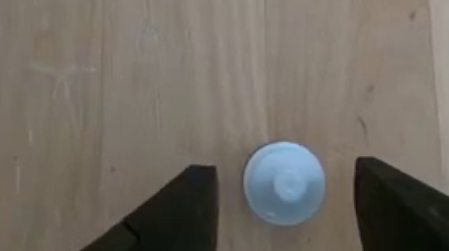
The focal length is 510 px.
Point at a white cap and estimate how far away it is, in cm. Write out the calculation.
Location: (283, 176)
Edges: (244, 183), (324, 183)
Size in the image = 324 - 244 = 80 px
Actual size ≈ 1.7 cm
Depth = focal length * actual size / size in the image = 510 * 1.7 / 80 = 10.8 cm
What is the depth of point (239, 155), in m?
0.14
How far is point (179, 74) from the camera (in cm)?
14.1
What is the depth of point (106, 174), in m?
0.14
